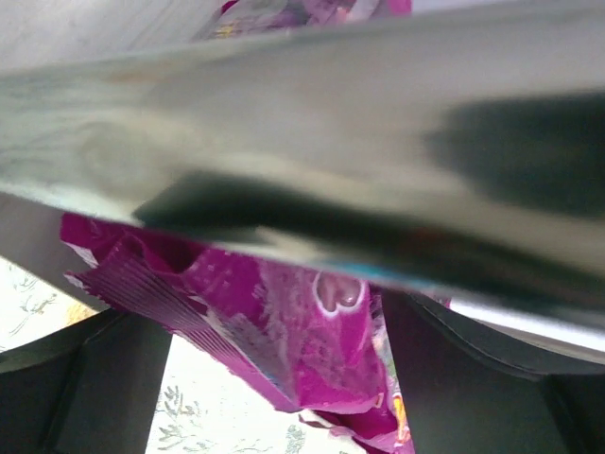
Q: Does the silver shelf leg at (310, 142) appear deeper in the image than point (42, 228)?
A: No
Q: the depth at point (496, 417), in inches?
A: The depth of point (496, 417) is 2.8 in.
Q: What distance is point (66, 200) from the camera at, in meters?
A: Point (66, 200) has a depth from the camera of 0.061 m.
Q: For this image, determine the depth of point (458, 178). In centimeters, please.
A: Seen from the camera, point (458, 178) lies at a depth of 3.6 cm.
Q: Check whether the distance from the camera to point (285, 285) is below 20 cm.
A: Yes
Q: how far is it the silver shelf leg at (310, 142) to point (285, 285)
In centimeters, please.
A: The distance from the silver shelf leg at (310, 142) to point (285, 285) is 5.6 cm.
